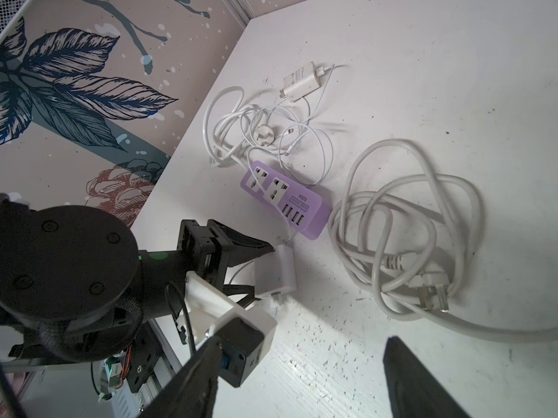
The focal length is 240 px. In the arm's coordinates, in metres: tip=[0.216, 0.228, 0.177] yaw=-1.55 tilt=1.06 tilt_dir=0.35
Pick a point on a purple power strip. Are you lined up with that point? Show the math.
Purple power strip: at (286, 197)
Going straight down, the gripper lands at: (393, 349)
Gap right in the image ~ -0.101 m
Gap up in the image ~ 0.169 m
Image right, in the arm's axes = (cos(yaw), sin(yaw)) = (cos(-1.55), sin(-1.55)) = (0.021, -1.000)
Image up, in the arm's axes = (-sin(yaw), cos(yaw)) = (1.000, 0.021)
Move = gap right * image right + gap up * image up = -0.101 * (0.021, -1.000) + 0.169 * (1.000, 0.021) = (0.167, 0.105) m
Goal = tip + move = (0.216, 0.228) + (0.167, 0.105) = (0.383, 0.333) m
Distance to move = sqrt(0.167**2 + 0.105**2) = 0.197 m
Lined up (within 0.02 m)? 0.197 >= 0.02, so no
